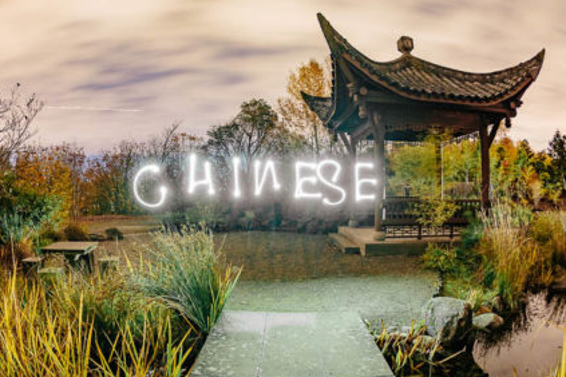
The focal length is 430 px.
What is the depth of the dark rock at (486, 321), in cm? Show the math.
Endpoints: (472, 322), (503, 320)
Actual span ≈ 35.6 cm
Apparent span = √((503 - 472)² + (322 - 320)²) = 31 px
Distance from the camera = focal length × actual span / apparent span = 430 × 35.6 / 31 = 493.8 cm
